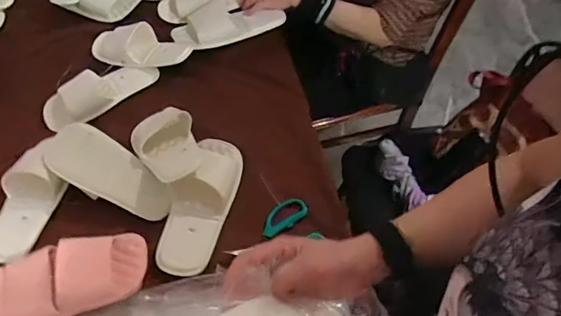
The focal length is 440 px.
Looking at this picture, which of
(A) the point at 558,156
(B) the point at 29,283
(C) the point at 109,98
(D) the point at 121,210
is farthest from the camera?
(C) the point at 109,98

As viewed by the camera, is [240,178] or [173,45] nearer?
[240,178]

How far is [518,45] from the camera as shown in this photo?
213.5 cm

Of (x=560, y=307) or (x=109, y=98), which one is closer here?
(x=560, y=307)

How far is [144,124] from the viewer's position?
2.602ft

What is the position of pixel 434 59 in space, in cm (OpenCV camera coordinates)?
(42.9, -27.5, 122.5)

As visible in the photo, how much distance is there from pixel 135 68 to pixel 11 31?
35.5 centimetres

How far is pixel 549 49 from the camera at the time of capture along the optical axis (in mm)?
953

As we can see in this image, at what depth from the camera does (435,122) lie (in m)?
1.788

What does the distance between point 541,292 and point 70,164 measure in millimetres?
678

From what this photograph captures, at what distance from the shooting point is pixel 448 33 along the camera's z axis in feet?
3.871

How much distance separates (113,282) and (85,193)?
0.553ft

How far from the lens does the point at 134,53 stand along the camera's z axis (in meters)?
0.920

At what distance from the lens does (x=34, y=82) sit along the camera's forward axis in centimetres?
90.6

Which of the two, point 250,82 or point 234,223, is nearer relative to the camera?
point 234,223

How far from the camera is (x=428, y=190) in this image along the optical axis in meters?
1.063

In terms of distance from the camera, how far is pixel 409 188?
3.514 feet

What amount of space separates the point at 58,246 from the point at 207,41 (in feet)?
1.689

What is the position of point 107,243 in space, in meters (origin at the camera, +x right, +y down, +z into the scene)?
(-0.262, 0.129, 0.663)

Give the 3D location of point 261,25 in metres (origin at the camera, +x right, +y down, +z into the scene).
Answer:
(-0.042, -0.299, 0.991)

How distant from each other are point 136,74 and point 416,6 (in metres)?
0.616

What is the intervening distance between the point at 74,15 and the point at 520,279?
1069mm

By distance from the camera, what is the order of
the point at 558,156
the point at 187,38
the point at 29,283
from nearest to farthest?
the point at 558,156 < the point at 29,283 < the point at 187,38
